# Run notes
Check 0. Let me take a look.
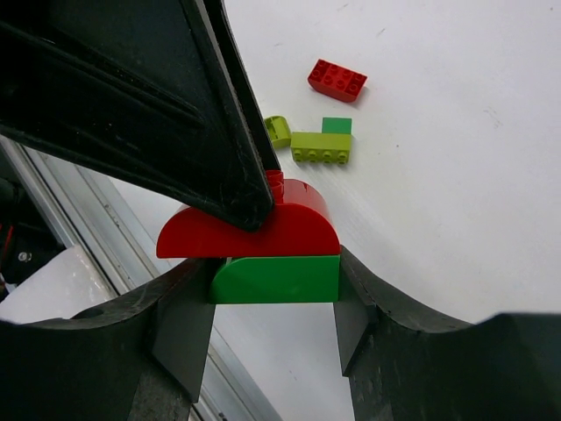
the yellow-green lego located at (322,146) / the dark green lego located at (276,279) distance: 26 cm
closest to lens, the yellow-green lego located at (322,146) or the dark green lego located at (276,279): the dark green lego
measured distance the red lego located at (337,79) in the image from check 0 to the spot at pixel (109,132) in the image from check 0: 35 cm
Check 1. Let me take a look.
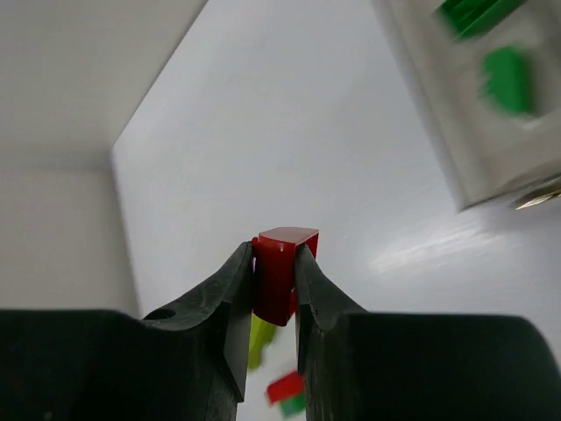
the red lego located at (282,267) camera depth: 11 cm
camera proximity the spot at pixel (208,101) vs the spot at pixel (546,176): the spot at pixel (546,176)
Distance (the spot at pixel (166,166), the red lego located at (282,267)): 58 cm
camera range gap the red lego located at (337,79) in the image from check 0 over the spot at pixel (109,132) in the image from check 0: 31 cm
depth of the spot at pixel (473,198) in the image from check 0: 36 cm
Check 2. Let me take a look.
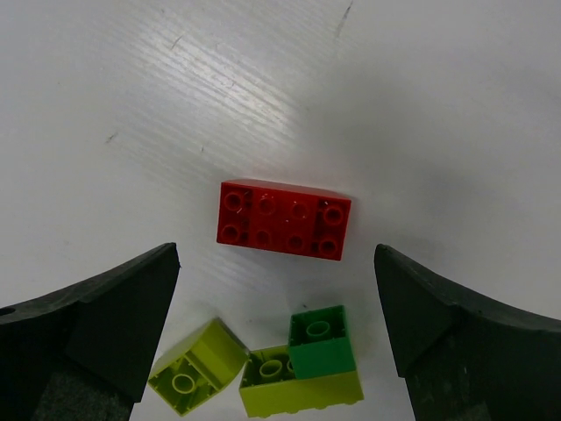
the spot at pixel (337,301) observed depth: 20 cm
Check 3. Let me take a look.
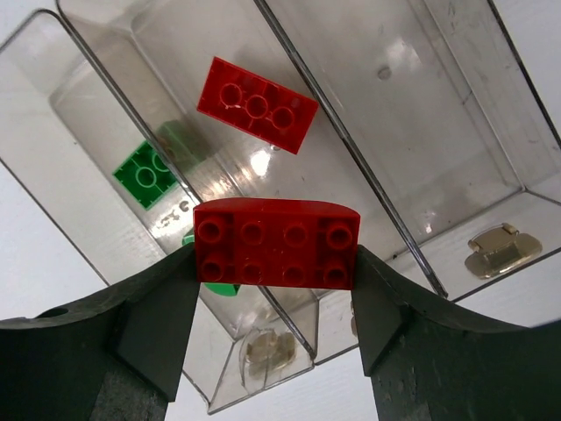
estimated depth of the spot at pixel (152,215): 25 cm
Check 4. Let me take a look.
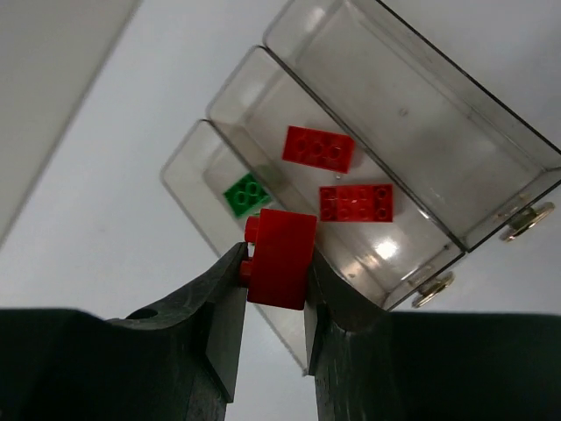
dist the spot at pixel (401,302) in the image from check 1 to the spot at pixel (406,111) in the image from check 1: 18 cm
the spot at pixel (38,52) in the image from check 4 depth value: 39 cm
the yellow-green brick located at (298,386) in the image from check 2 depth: 18 cm
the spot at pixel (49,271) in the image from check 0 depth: 38 cm
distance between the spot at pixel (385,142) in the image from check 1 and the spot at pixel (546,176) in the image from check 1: 13 cm
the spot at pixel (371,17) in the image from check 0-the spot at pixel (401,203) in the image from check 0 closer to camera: the spot at pixel (401,203) in the image from check 0
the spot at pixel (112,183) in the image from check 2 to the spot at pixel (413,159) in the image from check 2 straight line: 16 cm
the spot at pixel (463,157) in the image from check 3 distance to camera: 21 cm
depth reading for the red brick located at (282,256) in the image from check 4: 13 cm
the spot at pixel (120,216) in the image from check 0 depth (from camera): 40 cm
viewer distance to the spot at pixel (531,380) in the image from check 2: 6 cm
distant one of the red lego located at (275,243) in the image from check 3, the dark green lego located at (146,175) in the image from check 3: the dark green lego
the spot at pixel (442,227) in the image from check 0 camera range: 36 cm
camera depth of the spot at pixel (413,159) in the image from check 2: 17 cm
